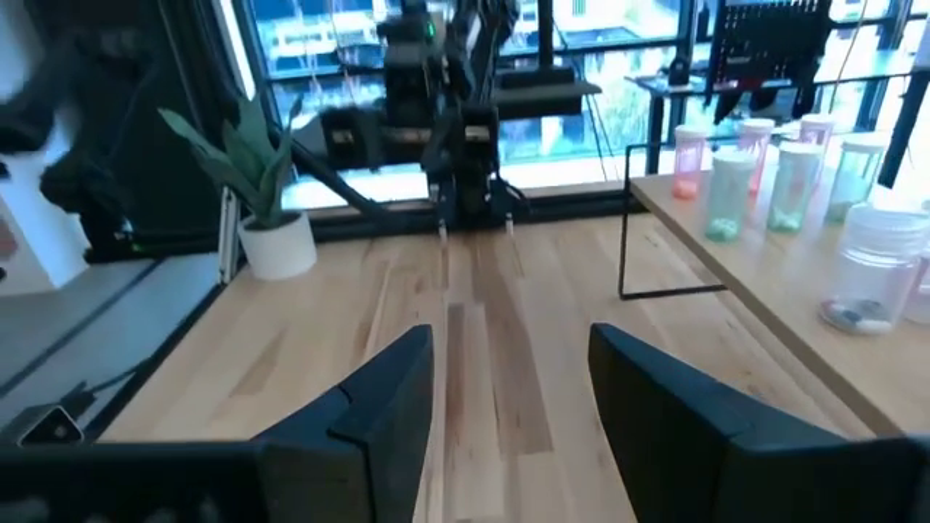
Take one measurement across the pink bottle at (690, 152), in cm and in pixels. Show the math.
Actual span ≈ 6.5 cm
Endpoints: (689, 199), (691, 125)
Span in the image = √((691 - 689)² + (199 - 125)²) = 74 px
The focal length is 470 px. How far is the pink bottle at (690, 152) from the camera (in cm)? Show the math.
Depth = focal length × actual span / span in the image = 470 × 6.5 / 74 = 41.3 cm
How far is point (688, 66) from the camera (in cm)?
225.0
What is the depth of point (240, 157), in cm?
60.6
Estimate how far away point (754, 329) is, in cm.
47.7
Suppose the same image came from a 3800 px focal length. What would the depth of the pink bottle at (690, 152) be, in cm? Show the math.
Depth = focal length × actual span / span in the image = 3800 × 6.5 / 74 = 333.8 cm
